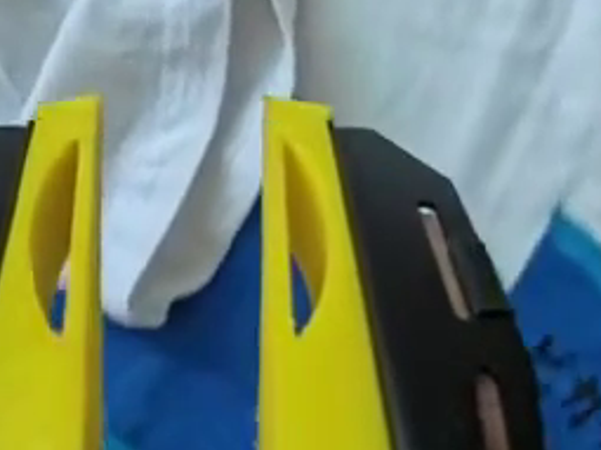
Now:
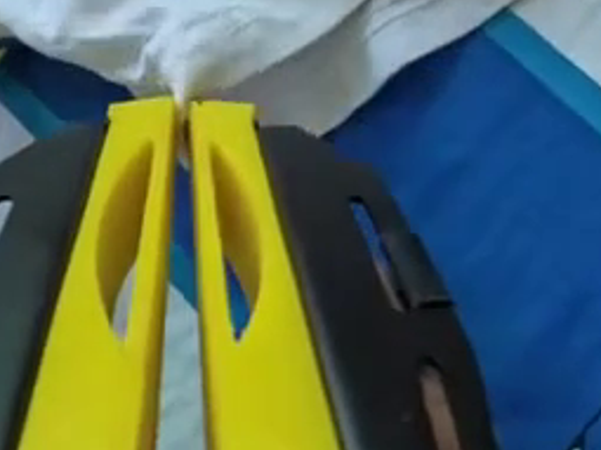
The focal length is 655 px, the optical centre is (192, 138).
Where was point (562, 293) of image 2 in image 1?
hidden
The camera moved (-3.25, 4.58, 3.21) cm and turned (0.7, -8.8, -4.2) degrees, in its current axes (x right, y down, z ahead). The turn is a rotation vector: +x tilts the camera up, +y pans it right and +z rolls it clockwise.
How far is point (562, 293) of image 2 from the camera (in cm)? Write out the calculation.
In image 1: hidden, so can't triangulate
Estimated depth ≈ 19.0 cm
